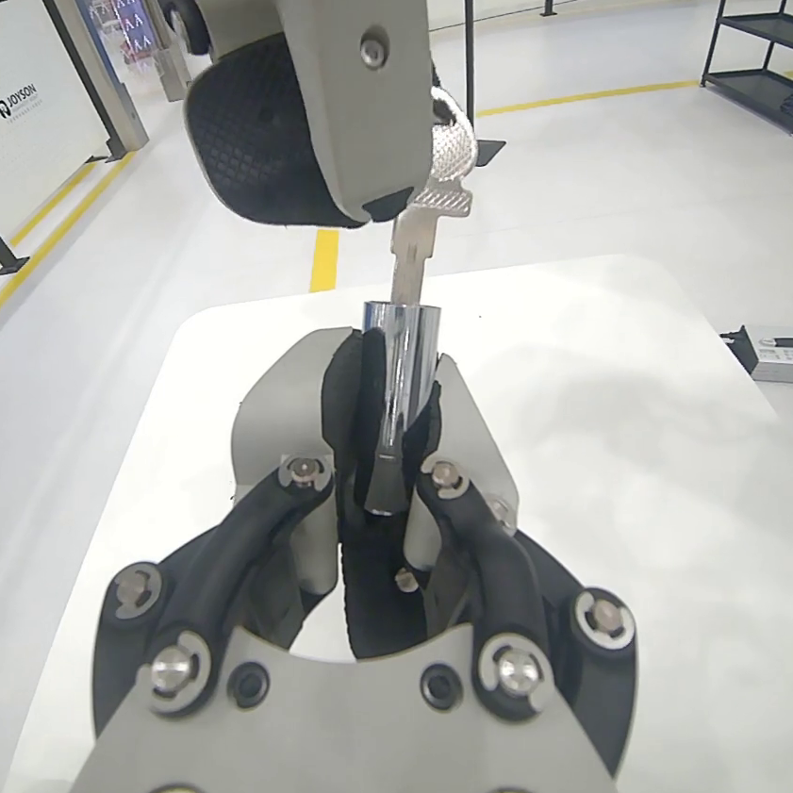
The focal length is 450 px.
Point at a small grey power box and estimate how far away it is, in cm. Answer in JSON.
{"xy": [768, 351], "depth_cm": 103.8}
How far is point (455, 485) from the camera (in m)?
0.084
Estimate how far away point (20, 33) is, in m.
2.466
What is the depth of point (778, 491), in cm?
31.8
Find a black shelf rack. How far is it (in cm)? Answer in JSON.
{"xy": [759, 89], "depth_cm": 227.6}
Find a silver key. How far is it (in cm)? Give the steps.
Pixel: (454, 143)
Endpoints: (407, 303), (461, 112)
Apparent size = sqrt((461 - 407)**2 + (303 - 112)**2) = 198 px
True size ~ 4.5 cm
Distance from the camera = focal length * true size / apparent size = 450 * 4.5 / 198 = 10.2 cm
